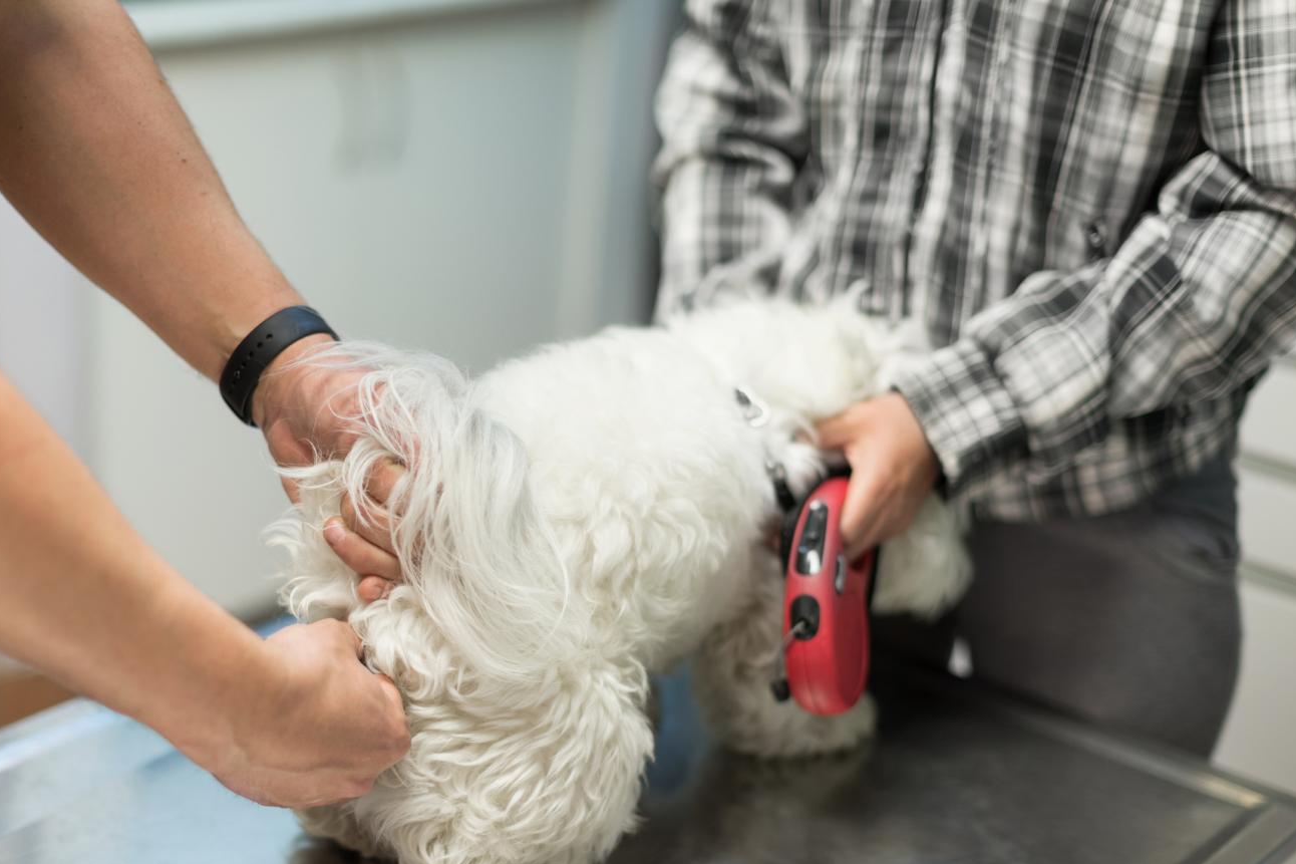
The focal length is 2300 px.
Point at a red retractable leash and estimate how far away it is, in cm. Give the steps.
Pixel: (825, 605)
Edge pixels: (822, 484), (828, 714)
Size in the image = √((828 − 822)² + (714 − 484)²) = 230 px
True size ≈ 13.0 cm
Distance from the camera = focal length × true size ÷ size in the image = 2300 × 13.0 ÷ 230 = 130.0 cm
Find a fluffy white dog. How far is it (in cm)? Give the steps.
Pixel: (584, 588)
Edge pixels: (391, 858), (791, 308)
Size in the image = √((791 − 391)² + (858 − 308)²) = 680 px
True size ≈ 35.4 cm
Distance from the camera = focal length × true size ÷ size in the image = 2300 × 35.4 ÷ 680 = 119.7 cm
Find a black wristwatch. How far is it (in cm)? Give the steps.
Pixel: (265, 355)
Edge pixels: (225, 403), (308, 307)
Size in the image = √((308 − 225)² + (403 − 307)²) = 127 px
True size ≈ 6.8 cm
Distance from the camera = focal length × true size ÷ size in the image = 2300 × 6.8 ÷ 127 = 123.1 cm
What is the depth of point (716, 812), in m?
1.352
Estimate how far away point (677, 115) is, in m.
1.577
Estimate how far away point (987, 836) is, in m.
1.354
